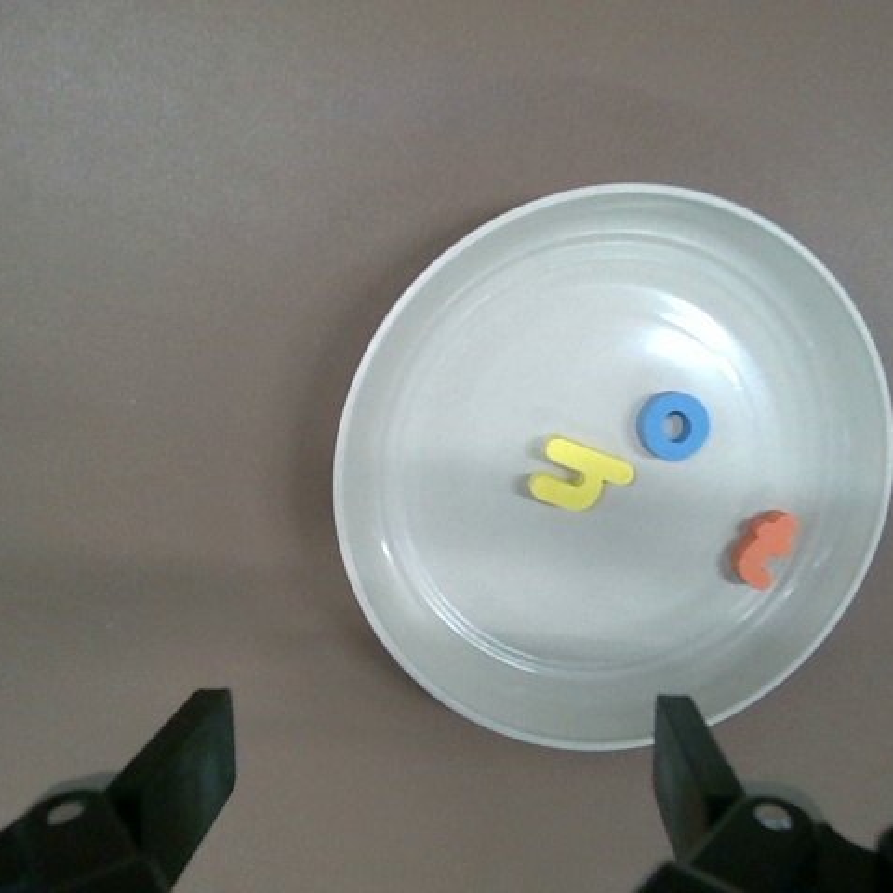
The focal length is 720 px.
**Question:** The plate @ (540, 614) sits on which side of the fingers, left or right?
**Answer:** right

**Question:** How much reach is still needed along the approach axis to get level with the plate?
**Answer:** 109 mm

